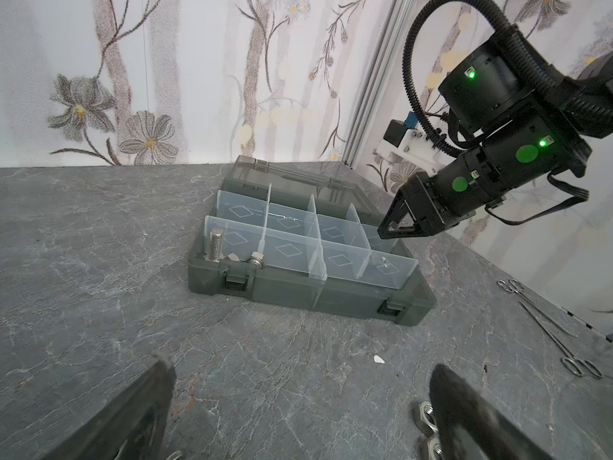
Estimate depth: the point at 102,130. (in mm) 425
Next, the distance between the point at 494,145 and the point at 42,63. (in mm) 577
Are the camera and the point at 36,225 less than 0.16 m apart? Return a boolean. False
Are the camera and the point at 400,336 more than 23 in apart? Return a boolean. False
